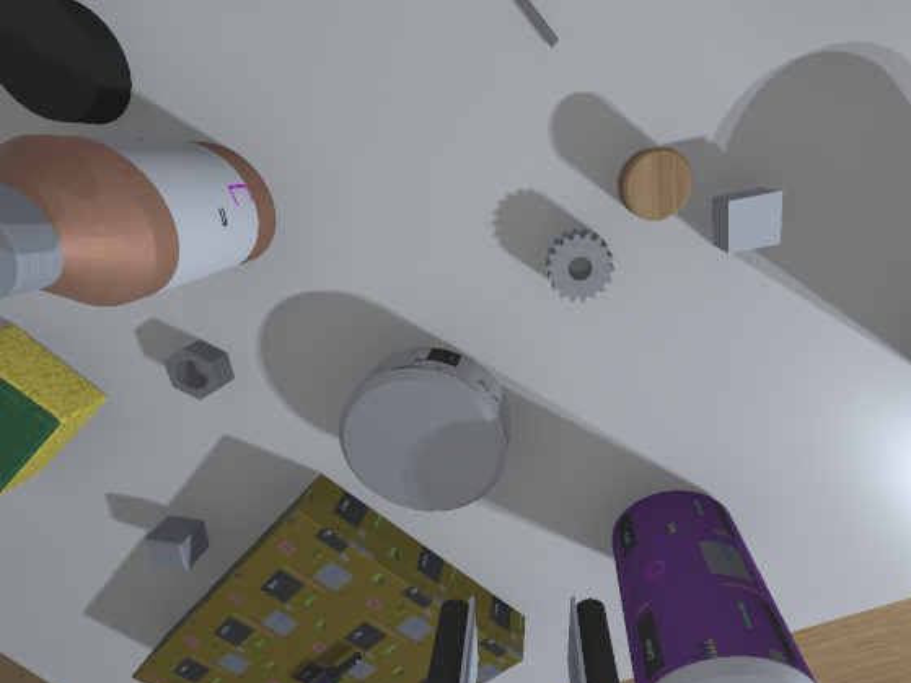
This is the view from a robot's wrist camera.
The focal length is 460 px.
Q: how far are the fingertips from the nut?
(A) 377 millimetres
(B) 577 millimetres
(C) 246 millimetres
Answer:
(C)
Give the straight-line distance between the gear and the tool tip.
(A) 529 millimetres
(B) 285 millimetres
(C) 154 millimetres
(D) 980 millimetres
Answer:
(C)
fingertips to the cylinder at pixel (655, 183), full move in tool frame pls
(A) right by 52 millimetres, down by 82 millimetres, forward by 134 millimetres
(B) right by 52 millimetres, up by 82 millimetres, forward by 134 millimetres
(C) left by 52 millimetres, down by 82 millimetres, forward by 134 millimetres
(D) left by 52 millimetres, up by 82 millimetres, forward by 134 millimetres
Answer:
(B)
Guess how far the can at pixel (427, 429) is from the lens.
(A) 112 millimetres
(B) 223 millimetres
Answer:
(B)
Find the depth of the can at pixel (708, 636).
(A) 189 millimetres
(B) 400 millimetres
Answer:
(A)
